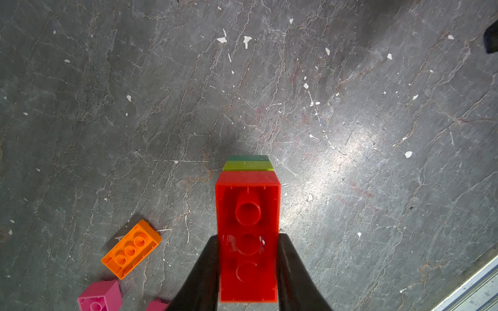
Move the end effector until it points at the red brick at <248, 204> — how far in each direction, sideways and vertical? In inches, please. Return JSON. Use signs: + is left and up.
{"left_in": 0.0, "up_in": 1.2}
